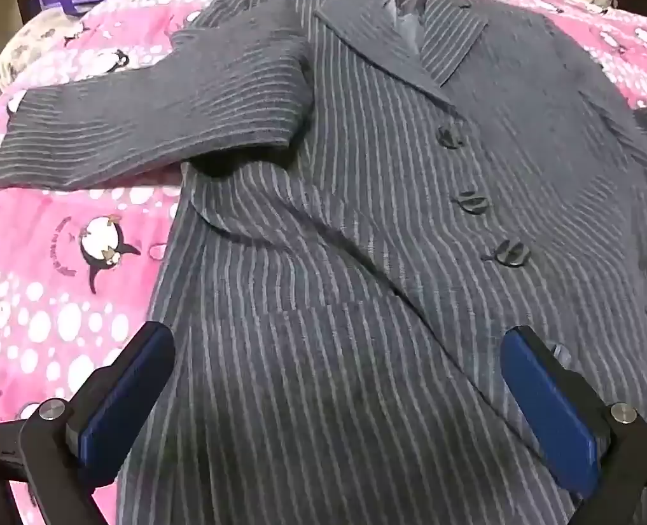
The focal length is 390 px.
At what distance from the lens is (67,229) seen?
0.786 ft

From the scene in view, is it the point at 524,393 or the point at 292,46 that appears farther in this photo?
the point at 292,46

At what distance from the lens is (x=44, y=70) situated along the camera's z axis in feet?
1.075

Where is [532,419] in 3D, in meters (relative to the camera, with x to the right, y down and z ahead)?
(0.054, 0.043, 0.088)

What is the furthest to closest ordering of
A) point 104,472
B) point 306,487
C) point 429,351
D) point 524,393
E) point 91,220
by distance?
point 91,220
point 429,351
point 306,487
point 524,393
point 104,472

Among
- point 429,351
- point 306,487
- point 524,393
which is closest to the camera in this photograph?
point 524,393

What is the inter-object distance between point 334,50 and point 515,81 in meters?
0.190

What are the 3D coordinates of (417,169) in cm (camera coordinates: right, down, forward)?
(6.8, -6.6, 27.0)

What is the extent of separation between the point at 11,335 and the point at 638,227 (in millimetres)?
462

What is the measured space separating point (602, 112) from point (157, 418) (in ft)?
1.472

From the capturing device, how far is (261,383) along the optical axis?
0.191 m

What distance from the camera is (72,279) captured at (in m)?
0.221

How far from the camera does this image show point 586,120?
11.93 inches

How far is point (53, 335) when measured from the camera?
0.655 feet

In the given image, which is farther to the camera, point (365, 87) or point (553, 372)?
point (365, 87)

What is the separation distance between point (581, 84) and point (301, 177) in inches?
12.79

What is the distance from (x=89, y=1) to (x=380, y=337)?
2.387 feet

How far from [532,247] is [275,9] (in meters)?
0.279

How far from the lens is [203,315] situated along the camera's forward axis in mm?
209

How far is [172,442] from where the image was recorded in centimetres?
17.0

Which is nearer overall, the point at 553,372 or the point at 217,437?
the point at 553,372

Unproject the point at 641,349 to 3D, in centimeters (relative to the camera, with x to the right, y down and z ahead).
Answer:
(18.4, 5.7, 17.0)

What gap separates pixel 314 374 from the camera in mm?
193
